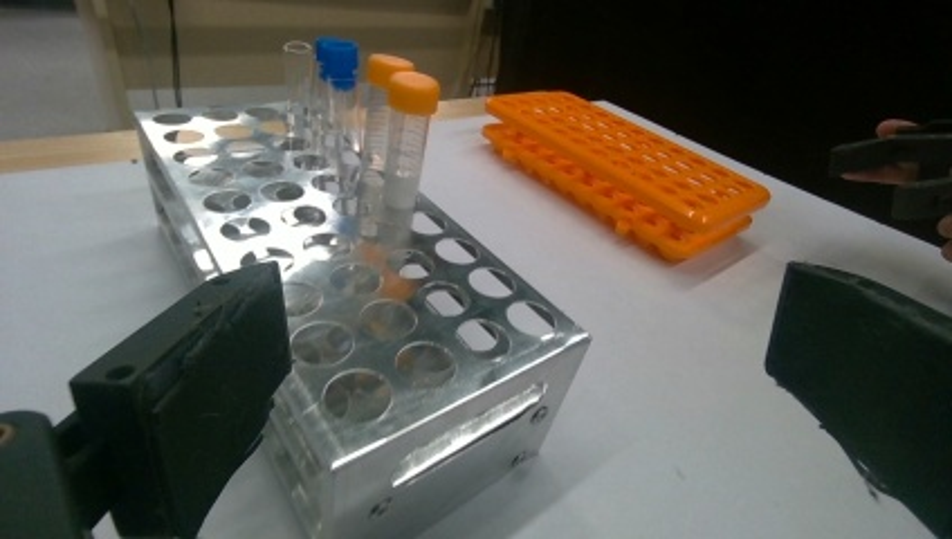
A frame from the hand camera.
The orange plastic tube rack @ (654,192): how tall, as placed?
I'd say 4.9 cm.

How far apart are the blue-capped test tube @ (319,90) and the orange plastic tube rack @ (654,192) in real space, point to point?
I'd say 24.2 cm.

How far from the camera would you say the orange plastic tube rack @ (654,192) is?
The camera is 36.1 cm from the orange plastic tube rack @ (654,192).

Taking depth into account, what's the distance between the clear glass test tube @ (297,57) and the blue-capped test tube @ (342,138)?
My estimate is 5.7 cm.

